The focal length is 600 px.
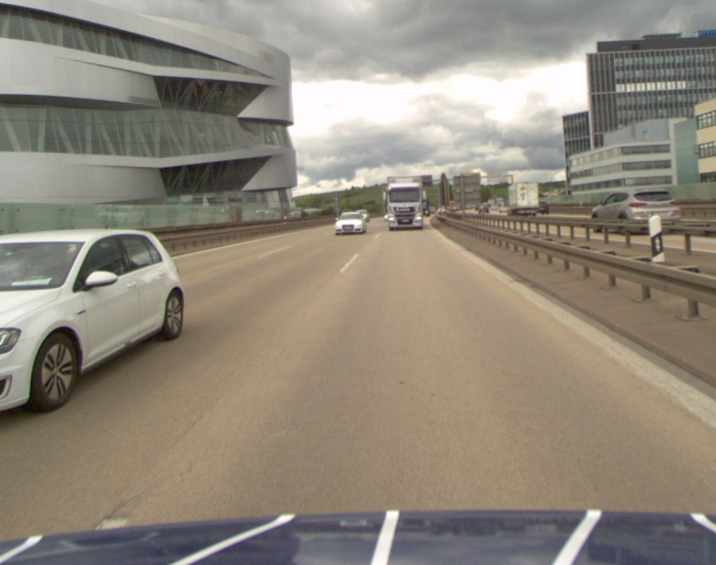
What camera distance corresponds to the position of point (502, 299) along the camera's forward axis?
9.65 m

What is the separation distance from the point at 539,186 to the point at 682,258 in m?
45.1

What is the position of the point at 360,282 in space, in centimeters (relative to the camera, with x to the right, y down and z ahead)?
(10, -5, 1365)

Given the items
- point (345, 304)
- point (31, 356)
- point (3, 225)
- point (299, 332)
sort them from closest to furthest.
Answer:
point (31, 356)
point (299, 332)
point (345, 304)
point (3, 225)

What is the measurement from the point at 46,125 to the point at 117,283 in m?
83.2

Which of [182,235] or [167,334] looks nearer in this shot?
[167,334]

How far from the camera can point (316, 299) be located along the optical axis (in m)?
11.4

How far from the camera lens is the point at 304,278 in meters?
14.8

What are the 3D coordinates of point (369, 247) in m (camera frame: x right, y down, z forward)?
(0.56, -1.50, 24.70)

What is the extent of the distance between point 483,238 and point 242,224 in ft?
70.4

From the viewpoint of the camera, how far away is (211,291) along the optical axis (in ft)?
43.5

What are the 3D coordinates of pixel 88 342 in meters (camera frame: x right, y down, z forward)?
(-2.42, 0.51, 5.66)

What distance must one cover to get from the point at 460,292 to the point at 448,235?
17.7m

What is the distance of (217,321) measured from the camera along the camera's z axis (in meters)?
9.70

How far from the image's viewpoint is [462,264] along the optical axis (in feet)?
49.9

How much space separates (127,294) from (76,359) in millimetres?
1129

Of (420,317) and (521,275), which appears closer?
(420,317)

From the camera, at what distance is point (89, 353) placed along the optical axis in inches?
224

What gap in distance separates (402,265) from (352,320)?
641 cm

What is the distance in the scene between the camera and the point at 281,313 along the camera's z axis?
10.0 m

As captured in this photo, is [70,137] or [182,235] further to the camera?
[70,137]

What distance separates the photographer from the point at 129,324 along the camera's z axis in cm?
644

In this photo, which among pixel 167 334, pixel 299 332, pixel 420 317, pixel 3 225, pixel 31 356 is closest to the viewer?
pixel 31 356
